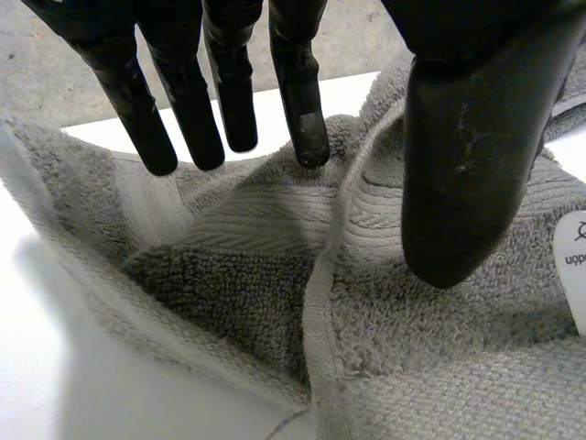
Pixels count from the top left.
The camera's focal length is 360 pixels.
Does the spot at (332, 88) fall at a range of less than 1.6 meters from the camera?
yes

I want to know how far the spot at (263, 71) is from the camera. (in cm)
Close to 65.4 centimeters.

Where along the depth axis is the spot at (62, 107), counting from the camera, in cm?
It's 52.2 centimeters away.

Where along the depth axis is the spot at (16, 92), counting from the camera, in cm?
Looks like 49.0 centimeters.

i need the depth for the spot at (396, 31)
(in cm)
77.1 centimeters from the camera.

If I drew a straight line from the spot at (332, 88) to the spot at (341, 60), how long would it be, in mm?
The distance is about 121 millimeters.

